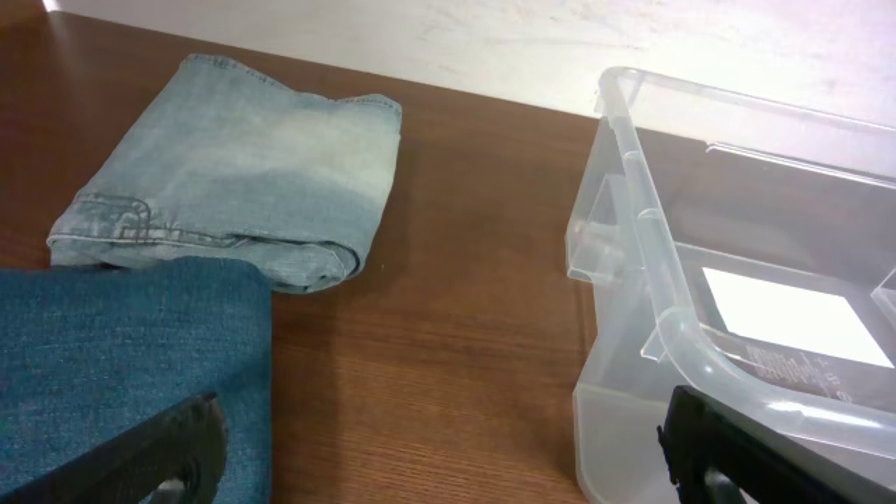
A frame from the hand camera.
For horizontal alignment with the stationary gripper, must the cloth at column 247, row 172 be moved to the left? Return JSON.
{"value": false}

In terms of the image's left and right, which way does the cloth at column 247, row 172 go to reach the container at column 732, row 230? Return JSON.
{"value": "right"}

